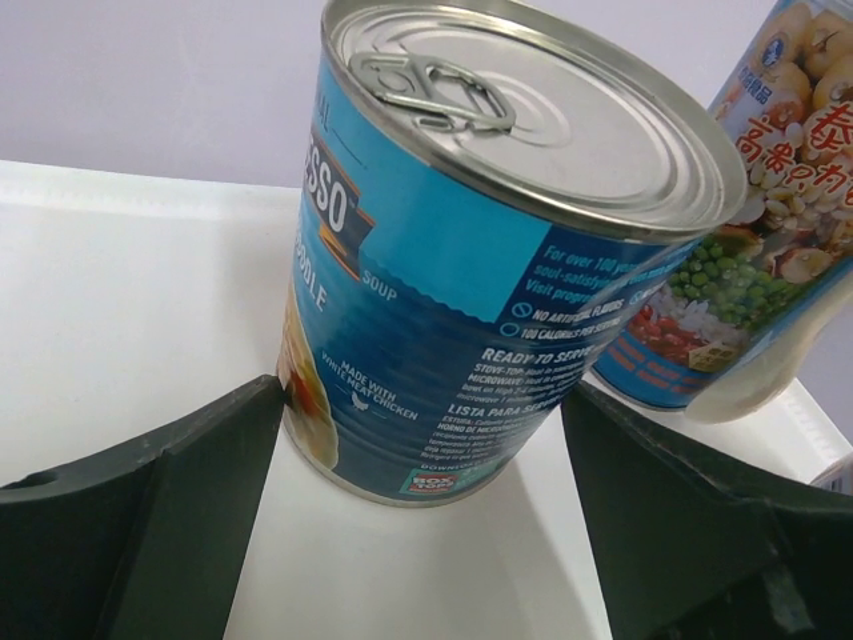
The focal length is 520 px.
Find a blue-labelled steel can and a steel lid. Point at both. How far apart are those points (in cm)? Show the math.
Blue-labelled steel can: at (511, 180), depth: about 7.3 cm
Steel lid: at (511, 99), depth: about 9.5 cm
Offset across the image: about 2.1 cm
Depth offset = 9.5 - 7.3 = 2.2 cm
Distance = sqrt(offset across the image^2 + depth offset^2) = sqrt(2.1^2 + 2.2^2) = 3.0 cm
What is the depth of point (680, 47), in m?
0.34
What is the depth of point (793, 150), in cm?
12.7
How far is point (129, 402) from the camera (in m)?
0.14
